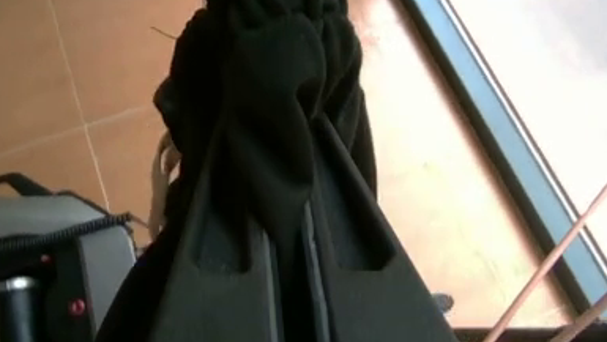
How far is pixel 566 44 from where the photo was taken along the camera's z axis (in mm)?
1216

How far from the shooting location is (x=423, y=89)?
1.350 meters

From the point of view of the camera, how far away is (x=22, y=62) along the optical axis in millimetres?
1259

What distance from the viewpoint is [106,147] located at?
48.47 inches

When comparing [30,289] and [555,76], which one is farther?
[555,76]

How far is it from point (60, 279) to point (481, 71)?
110.3 cm

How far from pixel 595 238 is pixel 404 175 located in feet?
1.441

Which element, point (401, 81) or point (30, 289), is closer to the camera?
point (30, 289)

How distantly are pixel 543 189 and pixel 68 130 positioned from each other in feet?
3.840

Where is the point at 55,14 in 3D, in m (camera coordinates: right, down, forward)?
(-0.686, -0.433, 1.306)

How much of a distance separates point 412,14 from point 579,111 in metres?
0.467

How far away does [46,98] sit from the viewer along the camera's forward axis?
4.081 ft

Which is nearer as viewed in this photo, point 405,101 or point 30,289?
point 30,289

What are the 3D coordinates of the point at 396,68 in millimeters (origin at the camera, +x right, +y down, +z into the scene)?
(239, -269, 1359)

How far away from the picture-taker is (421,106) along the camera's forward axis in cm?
133.6

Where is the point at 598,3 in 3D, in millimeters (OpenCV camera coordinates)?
(596, -343, 1098)

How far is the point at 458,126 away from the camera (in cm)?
133.0

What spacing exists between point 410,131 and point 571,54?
38.9cm

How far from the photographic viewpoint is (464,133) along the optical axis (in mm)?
1329

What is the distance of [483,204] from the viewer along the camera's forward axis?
128.7 centimetres

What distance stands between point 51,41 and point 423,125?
101.0cm
